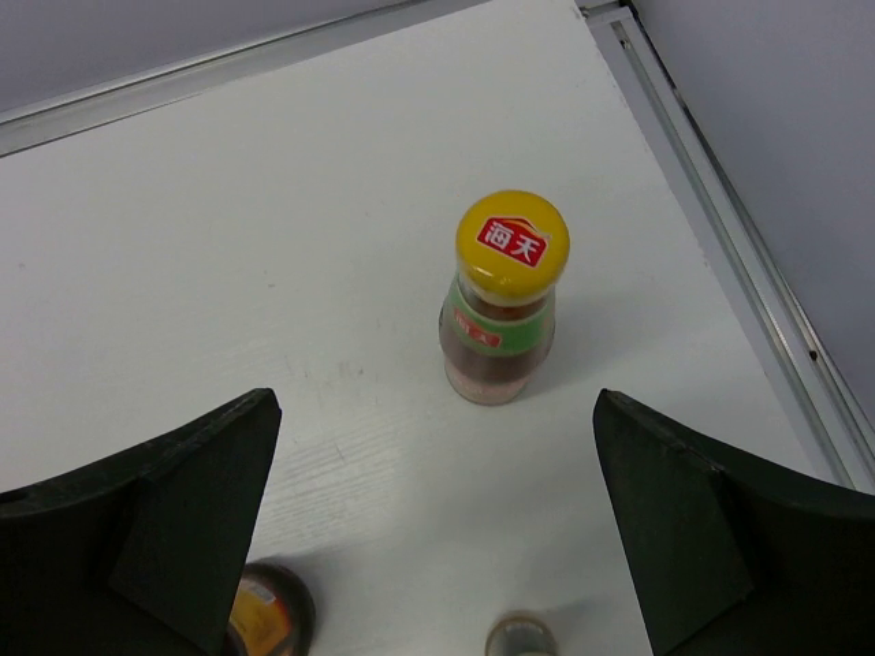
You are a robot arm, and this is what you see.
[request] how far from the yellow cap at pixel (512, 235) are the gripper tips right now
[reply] 51 millimetres away.
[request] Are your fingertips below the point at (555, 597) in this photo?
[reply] No.
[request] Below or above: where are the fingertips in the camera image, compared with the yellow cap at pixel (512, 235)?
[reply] In the camera image, the fingertips are below the yellow cap at pixel (512, 235).
